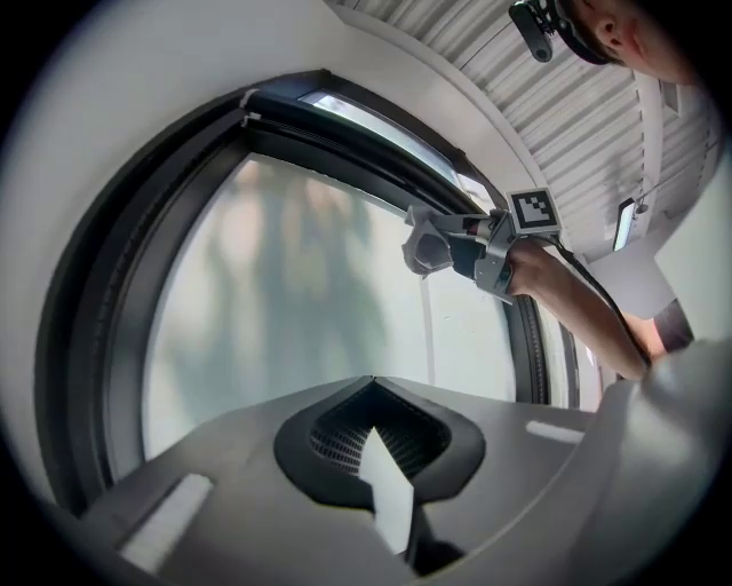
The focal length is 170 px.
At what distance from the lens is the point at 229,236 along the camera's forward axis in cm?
19.3

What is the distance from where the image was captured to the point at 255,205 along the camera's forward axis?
22.4 cm

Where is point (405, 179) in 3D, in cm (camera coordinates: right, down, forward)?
(7.3, -22.0, 29.9)

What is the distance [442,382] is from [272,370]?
0.897ft

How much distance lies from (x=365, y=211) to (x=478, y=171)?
1266 millimetres

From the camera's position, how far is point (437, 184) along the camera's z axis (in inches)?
12.85

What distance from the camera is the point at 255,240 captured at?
0.686 feet

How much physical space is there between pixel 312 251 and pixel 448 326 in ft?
0.963

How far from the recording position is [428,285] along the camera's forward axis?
0.341m

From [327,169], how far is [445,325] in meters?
0.395

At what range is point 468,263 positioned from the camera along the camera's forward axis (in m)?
0.246

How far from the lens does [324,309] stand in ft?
0.743

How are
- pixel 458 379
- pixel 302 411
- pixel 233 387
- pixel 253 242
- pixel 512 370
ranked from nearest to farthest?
pixel 302 411 → pixel 233 387 → pixel 253 242 → pixel 458 379 → pixel 512 370

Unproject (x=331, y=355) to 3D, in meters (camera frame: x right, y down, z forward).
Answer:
(-0.047, 0.081, 0.210)

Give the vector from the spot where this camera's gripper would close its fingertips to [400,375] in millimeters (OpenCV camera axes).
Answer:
(42, 74, 134)

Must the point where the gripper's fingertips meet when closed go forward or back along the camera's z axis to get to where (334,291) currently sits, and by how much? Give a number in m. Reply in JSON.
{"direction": "forward", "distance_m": 0.132}

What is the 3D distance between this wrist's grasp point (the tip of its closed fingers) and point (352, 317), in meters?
0.136

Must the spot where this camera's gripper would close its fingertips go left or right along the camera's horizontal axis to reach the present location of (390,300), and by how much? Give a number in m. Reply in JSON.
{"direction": "right", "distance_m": 0.029}

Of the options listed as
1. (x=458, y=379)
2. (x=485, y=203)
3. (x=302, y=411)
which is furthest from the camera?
(x=485, y=203)

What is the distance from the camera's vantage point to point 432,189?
0.327m

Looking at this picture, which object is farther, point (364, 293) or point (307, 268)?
point (364, 293)

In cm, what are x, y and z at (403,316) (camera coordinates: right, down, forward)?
(5.9, 4.1, 28.4)

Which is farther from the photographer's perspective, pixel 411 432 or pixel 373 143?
pixel 373 143

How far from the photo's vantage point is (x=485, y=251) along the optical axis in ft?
0.686

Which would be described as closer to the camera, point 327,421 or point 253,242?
point 327,421

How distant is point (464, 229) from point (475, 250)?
0.035 m

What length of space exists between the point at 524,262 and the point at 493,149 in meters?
1.294
